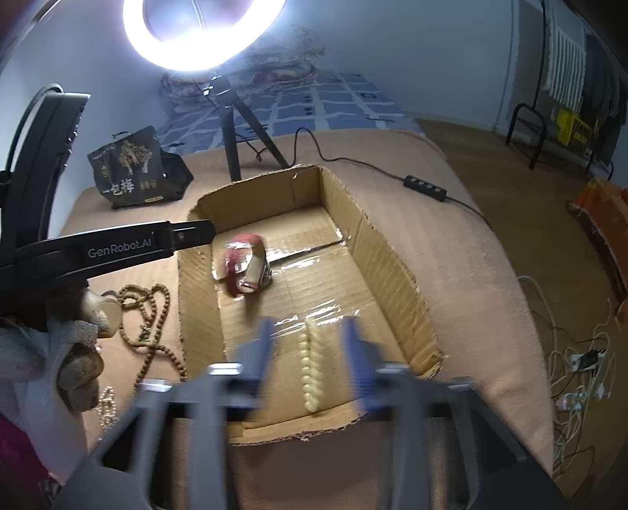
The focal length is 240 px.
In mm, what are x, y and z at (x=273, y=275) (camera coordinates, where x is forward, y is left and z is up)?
(254, 37, -15)

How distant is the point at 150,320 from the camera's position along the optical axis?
0.231 metres

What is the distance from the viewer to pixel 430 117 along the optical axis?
1.320 meters

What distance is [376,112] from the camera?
59.6 centimetres

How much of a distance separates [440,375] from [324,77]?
137.3cm

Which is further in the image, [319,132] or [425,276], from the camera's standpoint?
[319,132]

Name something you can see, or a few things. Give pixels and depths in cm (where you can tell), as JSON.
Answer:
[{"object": "box", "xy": [251, 184], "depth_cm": 27.4}, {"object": "pearl chain", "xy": [106, 404]}, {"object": "watch", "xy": [247, 267], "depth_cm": 22.2}, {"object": "cream bead bracelet", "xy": [312, 365]}]

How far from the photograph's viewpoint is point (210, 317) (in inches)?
8.31

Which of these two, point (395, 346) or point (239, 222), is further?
point (239, 222)

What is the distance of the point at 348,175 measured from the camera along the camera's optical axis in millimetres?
367

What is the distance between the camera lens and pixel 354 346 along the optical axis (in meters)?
0.093

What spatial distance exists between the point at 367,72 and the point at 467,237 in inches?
56.02

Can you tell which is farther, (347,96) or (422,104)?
(422,104)

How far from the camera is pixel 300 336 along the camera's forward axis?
0.211m

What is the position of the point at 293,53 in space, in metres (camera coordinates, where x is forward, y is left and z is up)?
(0.718, 0.062, 0.849)

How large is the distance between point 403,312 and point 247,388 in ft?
0.485

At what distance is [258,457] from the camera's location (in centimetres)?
14.9

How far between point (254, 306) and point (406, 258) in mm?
174
